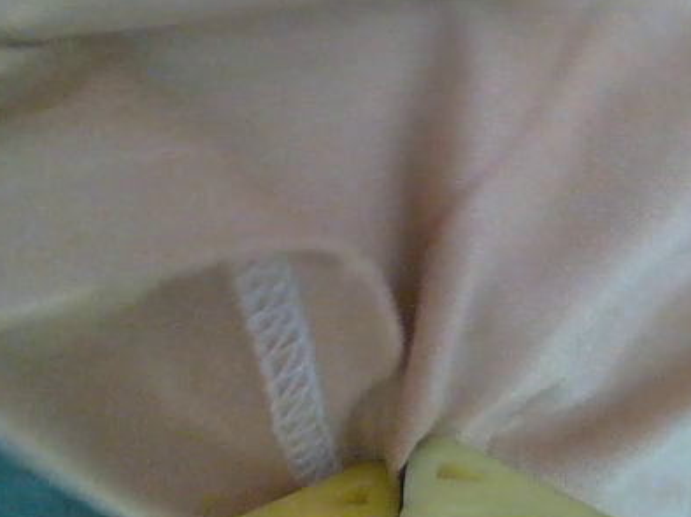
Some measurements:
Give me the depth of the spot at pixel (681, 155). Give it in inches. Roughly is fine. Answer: 4
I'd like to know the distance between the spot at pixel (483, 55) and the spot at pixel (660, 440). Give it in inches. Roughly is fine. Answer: 3
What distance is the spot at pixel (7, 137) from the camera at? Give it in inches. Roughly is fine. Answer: 3
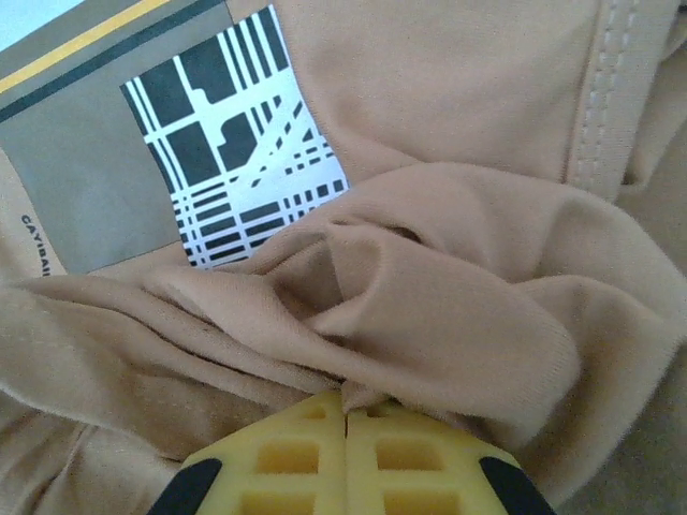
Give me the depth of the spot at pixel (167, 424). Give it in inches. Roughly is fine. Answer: 4
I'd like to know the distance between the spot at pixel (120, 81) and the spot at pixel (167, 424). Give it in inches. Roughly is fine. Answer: 4
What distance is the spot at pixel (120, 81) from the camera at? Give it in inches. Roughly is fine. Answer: 4
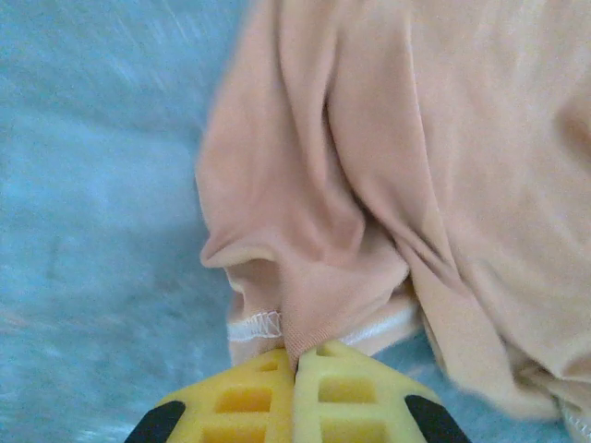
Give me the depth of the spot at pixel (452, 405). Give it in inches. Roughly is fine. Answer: 8
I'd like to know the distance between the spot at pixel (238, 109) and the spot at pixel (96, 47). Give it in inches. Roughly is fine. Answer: 3
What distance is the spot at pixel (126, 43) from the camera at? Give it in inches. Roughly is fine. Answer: 7
